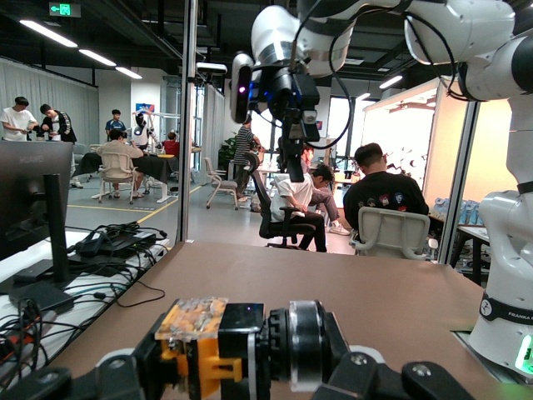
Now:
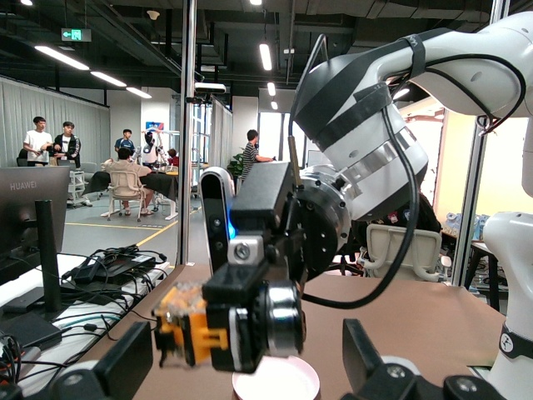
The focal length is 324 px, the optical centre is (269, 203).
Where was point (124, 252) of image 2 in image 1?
[125, 228]
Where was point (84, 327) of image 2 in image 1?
[94, 295]
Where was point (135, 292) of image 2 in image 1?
[138, 265]
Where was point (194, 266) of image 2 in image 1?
[193, 243]
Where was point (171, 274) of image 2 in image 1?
[172, 250]
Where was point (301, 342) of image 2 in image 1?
moved
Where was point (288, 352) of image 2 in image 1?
moved
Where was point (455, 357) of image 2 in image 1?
[439, 323]
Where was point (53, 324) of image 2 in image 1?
[65, 292]
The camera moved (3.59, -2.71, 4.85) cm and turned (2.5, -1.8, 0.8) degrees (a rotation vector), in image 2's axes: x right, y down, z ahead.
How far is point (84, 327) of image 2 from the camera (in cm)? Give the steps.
Match in image 1: (94, 295)
Lens distortion: small
Without the rotation = (94, 295) rotated by (-2.5, 1.8, -0.8) degrees = (106, 311)
Shift in x = 106 - 84 = 22 px
Pixels from centre = 106 - 269 = -163 px
Depth = (focal length × move right - pixels from centre × move ahead) / shift = (324 × 3.59 - (-163) × 4.85) / 22 = (1163.16 - (-790.55)) / 22 = 1953.71 / 22 = 88.8 cm
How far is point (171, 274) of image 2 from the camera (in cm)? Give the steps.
Match in image 1: (172, 250)
Lens distortion: small
Without the rotation = (172, 250) rotated by (-2.5, 1.8, -0.8) degrees = (183, 265)
Shift in x = 183 - 171 = 12 px
Pixels from centre = 183 - 269 = -86 px
Depth = (focal length × move right - pixels from centre × move ahead) / shift = (324 × 3.59 - (-86) × 4.85) / 12 = (1163.16 - (-417.1)) / 12 = 1580.26 / 12 = 131.7 cm
